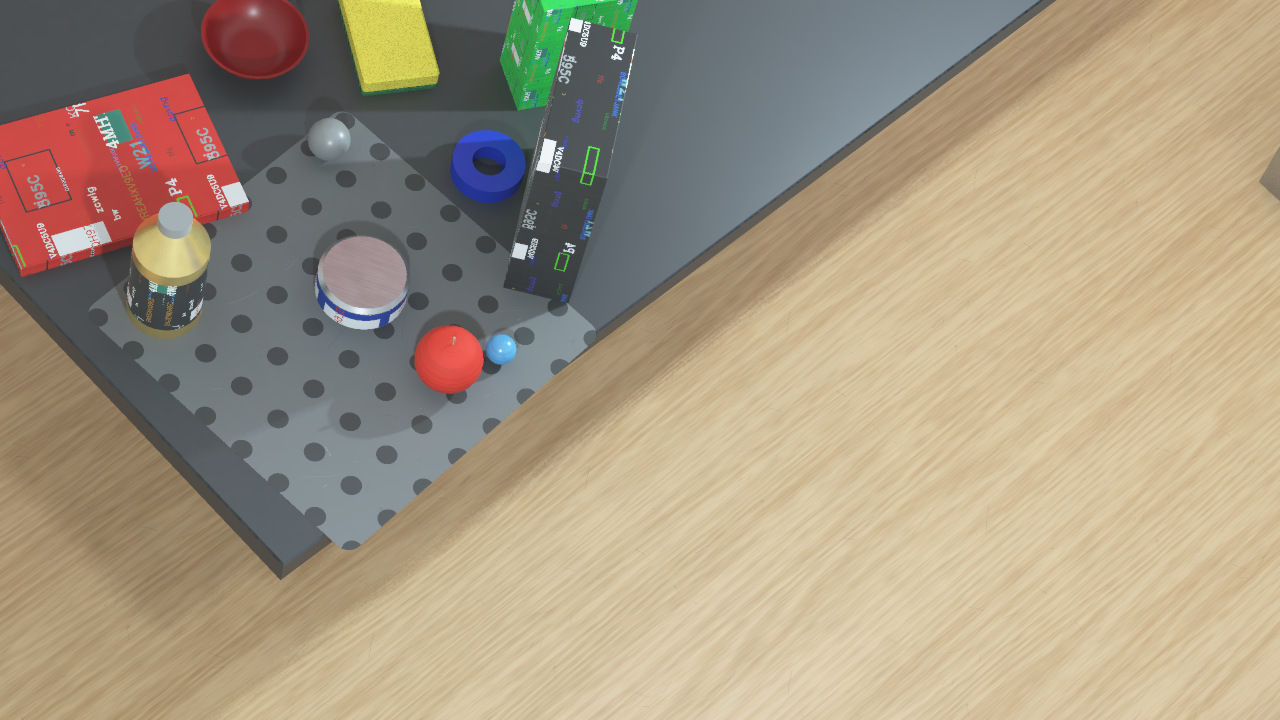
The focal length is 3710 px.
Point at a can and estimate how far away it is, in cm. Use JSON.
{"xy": [362, 282], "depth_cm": 337.3}
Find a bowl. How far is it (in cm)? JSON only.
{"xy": [255, 37], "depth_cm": 352.5}
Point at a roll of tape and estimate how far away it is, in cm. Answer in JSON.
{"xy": [480, 181], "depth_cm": 347.0}
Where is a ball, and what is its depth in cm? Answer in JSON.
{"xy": [329, 139], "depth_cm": 344.3}
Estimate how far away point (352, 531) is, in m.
3.28
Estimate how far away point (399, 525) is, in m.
4.13
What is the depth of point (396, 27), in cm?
353.5
